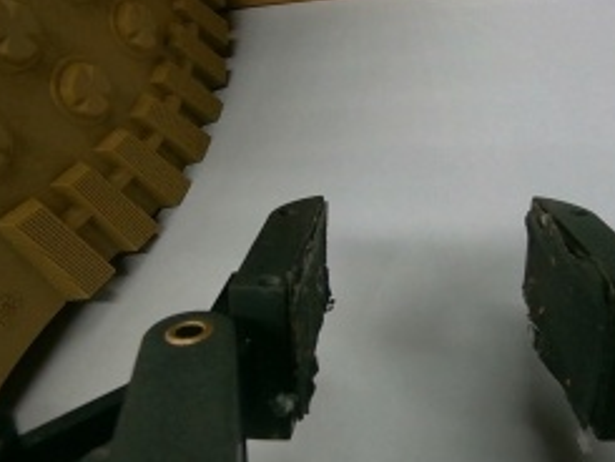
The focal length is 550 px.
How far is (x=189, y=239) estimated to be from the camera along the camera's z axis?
0.16m

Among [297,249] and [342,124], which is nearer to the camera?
[297,249]

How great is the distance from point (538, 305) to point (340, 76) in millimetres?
114

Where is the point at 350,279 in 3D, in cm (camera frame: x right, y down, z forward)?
(1.1, 1.2, 13.6)

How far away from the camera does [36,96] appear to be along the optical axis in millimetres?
133

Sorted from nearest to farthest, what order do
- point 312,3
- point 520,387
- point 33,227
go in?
point 520,387 < point 33,227 < point 312,3

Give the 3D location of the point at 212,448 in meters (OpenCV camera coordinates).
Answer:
(-0.009, 0.020, 0.054)

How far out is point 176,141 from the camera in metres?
0.17

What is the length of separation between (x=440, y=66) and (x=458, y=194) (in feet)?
0.16

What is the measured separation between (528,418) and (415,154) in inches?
2.93

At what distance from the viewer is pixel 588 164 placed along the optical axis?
125 millimetres

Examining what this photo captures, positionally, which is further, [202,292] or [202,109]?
[202,109]

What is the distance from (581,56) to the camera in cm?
14.3

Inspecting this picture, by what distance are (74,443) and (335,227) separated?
0.294 ft

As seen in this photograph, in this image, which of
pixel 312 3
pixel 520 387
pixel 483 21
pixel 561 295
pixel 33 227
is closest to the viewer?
pixel 561 295

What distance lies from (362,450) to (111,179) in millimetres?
94

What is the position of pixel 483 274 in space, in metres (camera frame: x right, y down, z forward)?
(0.040, 0.010, 0.122)

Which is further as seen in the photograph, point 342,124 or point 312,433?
point 342,124

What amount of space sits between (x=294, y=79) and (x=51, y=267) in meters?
0.09

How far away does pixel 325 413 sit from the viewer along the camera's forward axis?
0.12 m

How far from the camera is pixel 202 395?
0.06m

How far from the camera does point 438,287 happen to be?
0.12 m

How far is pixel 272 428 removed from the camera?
0.08 m
